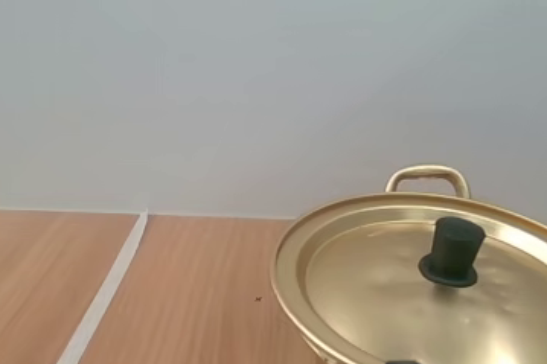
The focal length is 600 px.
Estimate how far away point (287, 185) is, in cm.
48.1
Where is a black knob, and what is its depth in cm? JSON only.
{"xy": [450, 264], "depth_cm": 27.4}
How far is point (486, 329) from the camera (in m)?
0.250
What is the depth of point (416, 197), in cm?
34.9
